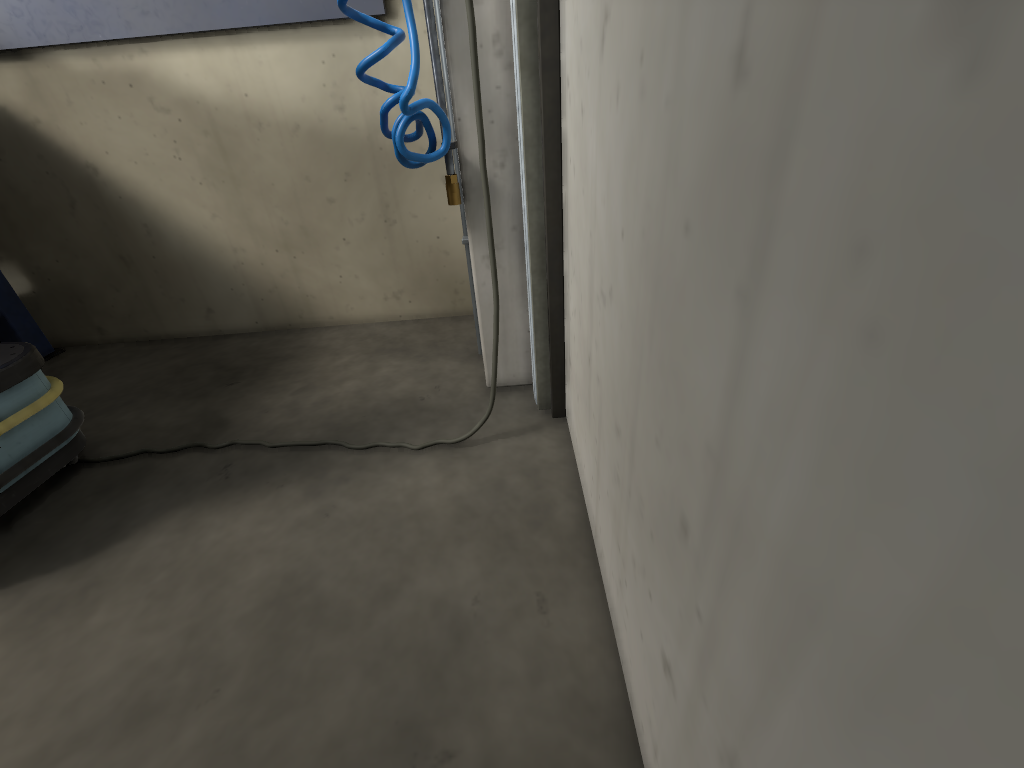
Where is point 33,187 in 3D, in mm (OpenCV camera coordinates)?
(-1324, -544, 1220)

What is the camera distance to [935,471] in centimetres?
9.7

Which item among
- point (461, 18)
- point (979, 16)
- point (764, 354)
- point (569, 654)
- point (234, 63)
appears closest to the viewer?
point (979, 16)

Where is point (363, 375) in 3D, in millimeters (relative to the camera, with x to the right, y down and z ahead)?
(-384, -22, 1139)

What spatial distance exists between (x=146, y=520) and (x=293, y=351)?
2.101ft

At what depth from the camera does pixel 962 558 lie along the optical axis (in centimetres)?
9.3

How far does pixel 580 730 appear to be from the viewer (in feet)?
1.47

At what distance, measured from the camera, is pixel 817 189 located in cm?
12.7

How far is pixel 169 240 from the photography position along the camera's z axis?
1301 mm

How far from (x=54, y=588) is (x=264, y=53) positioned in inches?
46.96

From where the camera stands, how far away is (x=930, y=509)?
3.90 inches

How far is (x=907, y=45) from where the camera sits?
96 mm

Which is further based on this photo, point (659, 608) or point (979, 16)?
point (659, 608)

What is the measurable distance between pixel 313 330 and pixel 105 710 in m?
1.09

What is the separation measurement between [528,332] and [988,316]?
88.4 centimetres

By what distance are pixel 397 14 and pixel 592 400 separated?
108.8 cm

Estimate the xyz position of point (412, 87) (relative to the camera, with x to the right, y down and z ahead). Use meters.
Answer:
(-0.145, -0.431, 0.640)

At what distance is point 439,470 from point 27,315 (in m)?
1.50

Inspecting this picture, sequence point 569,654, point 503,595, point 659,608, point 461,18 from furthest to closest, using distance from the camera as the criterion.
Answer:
point 461,18 → point 503,595 → point 569,654 → point 659,608

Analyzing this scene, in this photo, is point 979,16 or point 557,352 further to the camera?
point 557,352

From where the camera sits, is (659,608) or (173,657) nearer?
(659,608)

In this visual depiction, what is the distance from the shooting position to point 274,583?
0.62 meters

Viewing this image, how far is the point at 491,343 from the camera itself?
3.189ft
